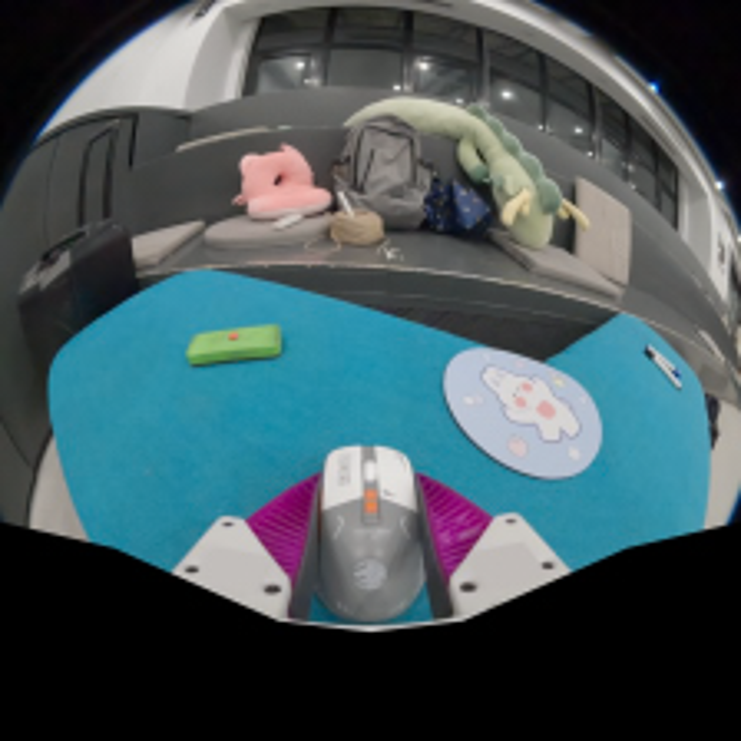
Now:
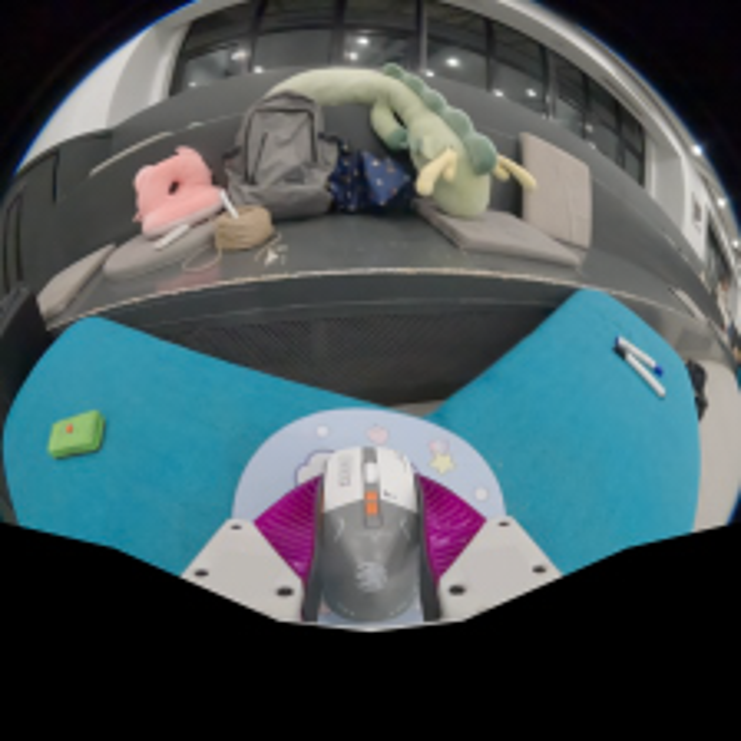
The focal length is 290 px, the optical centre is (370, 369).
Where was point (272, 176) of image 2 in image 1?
[379, 189]
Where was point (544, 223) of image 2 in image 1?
[591, 259]
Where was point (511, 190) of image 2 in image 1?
[566, 228]
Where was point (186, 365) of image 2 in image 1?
[356, 311]
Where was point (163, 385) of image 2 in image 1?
[339, 320]
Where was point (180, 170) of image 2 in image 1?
[287, 165]
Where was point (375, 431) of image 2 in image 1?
[516, 362]
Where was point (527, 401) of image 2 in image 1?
[594, 367]
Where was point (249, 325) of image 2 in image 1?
[370, 306]
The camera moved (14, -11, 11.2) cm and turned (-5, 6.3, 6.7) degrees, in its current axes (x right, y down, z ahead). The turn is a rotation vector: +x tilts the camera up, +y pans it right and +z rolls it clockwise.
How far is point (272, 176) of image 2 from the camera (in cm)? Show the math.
Match in image 1: (379, 189)
Lens distortion: too large to triangulate
Depth by eye ≈ 63.0 cm
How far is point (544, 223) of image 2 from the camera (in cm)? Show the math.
Match in image 1: (591, 259)
Lens distortion: too large to triangulate
Depth by eye ≈ 94.6 cm
